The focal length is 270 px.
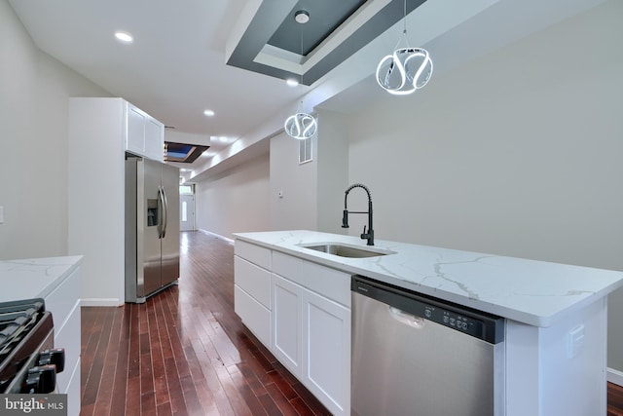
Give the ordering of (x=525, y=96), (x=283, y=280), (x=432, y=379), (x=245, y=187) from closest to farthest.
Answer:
1. (x=432, y=379)
2. (x=283, y=280)
3. (x=525, y=96)
4. (x=245, y=187)

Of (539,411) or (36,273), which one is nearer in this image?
(539,411)

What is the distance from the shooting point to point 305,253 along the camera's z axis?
166 cm

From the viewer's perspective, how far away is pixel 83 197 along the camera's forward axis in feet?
10.6

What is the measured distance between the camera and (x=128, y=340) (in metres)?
2.46

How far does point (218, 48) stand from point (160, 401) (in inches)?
125

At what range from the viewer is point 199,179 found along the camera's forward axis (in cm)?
1258

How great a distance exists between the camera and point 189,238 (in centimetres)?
1016

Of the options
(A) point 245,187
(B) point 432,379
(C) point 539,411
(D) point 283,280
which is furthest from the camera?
(A) point 245,187

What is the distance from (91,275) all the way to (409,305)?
12.1 feet

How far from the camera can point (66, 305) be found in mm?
1291

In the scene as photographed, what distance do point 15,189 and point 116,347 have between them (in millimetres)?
1646

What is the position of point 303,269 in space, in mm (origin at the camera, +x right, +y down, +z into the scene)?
(-51, 378, 1687)

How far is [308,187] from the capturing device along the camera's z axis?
420 cm

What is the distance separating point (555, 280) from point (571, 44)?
2.06 meters

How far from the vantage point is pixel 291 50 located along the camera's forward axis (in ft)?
9.98

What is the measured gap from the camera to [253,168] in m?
7.56

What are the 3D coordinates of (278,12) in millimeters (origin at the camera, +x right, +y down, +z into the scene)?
(-251, -1504, 2105)

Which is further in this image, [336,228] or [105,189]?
[336,228]

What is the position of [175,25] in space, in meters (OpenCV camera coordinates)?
(-1.28, -1.72, 2.58)

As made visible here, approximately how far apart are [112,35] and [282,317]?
316 cm

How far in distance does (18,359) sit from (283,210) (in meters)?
4.29

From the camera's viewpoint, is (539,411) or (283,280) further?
(283,280)
